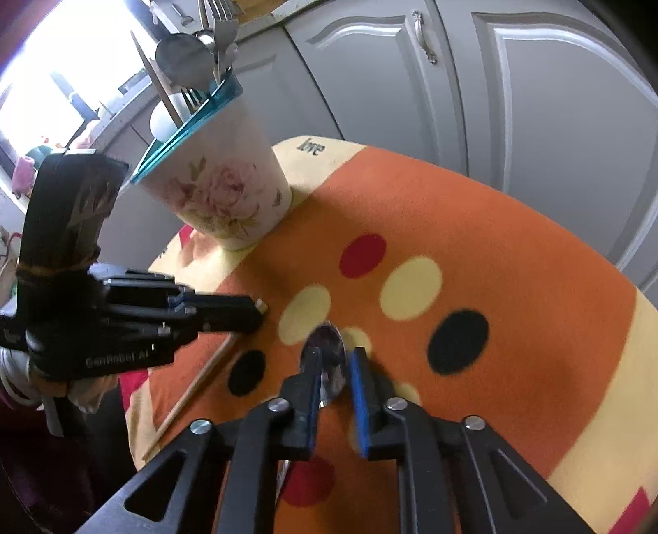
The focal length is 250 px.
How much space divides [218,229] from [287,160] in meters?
0.141

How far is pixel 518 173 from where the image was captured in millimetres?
331

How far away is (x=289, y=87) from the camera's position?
0.530 metres

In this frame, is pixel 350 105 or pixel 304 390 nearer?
pixel 304 390

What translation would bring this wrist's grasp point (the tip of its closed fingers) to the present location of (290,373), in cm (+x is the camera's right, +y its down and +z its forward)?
(-2.5, 1.1, 1.2)

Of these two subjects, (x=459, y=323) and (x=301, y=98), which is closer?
(x=459, y=323)

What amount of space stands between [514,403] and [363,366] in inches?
2.99

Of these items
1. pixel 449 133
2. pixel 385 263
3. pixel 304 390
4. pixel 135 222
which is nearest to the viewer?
pixel 304 390

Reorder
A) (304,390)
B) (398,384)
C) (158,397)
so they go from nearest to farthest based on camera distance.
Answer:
1. (304,390)
2. (398,384)
3. (158,397)

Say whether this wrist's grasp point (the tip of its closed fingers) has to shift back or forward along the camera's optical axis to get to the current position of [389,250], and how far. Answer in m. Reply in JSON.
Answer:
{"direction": "forward", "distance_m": 0.025}

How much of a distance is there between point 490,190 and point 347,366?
153 millimetres

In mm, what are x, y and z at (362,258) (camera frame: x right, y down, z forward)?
(20, -21, 160)

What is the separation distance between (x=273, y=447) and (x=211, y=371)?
12.3 centimetres

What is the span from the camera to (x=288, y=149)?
293 mm

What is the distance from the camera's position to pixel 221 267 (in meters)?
0.219

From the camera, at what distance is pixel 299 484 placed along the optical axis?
0.106m

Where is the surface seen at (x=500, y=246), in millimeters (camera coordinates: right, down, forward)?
(100, -27, 124)

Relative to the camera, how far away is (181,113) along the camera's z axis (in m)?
0.165

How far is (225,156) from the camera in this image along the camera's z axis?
145 millimetres

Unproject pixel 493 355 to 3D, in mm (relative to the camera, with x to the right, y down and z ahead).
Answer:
(78, 31, 102)

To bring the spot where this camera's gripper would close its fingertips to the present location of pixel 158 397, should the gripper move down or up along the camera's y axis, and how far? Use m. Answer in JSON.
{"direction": "down", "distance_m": 0.060}

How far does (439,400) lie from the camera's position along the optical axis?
0.103 m

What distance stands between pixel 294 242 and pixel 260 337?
77 mm

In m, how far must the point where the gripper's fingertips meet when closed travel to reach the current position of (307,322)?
0.034

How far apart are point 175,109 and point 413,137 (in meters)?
0.509

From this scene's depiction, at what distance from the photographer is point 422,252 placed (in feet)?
0.473

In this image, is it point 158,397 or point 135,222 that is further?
point 135,222
